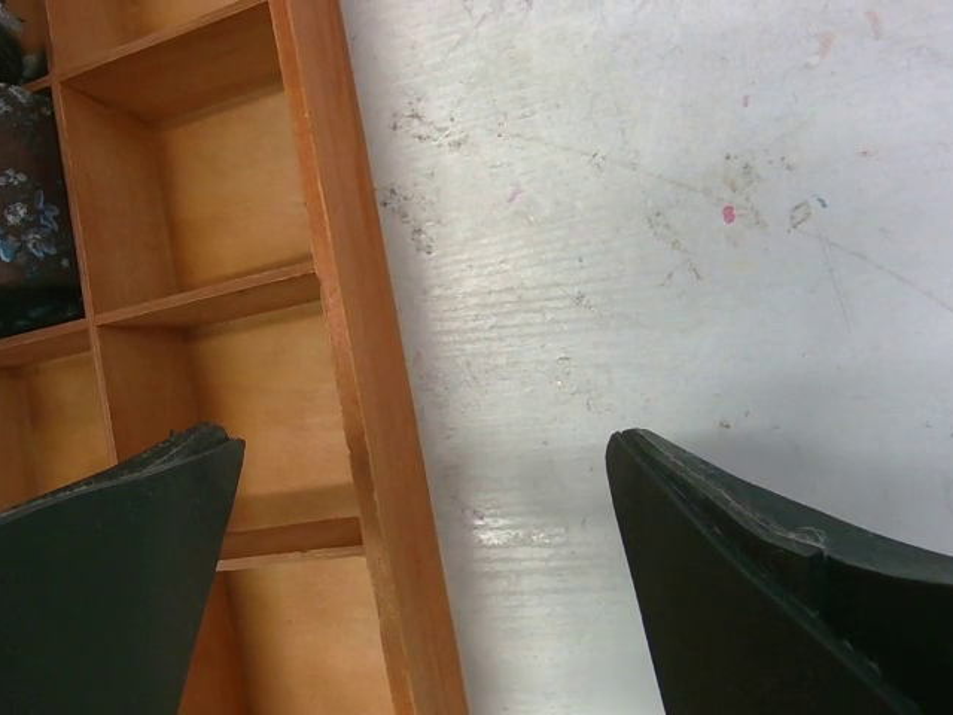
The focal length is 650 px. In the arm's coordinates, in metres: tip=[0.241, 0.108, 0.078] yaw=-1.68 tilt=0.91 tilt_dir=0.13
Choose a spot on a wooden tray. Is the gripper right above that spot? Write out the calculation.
Wooden tray: at (238, 331)
Spot straight below the gripper: (487, 409)
Gap right in the picture ≈ -0.095 m
Gap up in the picture ≈ 0.028 m
Picture right, in the arm's axes = (cos(yaw), sin(yaw)) = (cos(-1.68), sin(-1.68)) = (-0.109, -0.994)
Picture up, in the arm's axes = (-sin(yaw), cos(yaw)) = (0.994, -0.109)
Move = gap right · picture right + gap up · picture up = -0.095 · (-0.109, -0.994) + 0.028 · (0.994, -0.109) = (0.038, 0.091) m
New position = tip + move = (0.241, 0.108) + (0.038, 0.091) = (0.279, 0.199) m
Length of the move = √(0.038² + 0.091²) = 0.099 m
Lined up (within 0.02 m)? 0.099 ≥ 0.02, so no
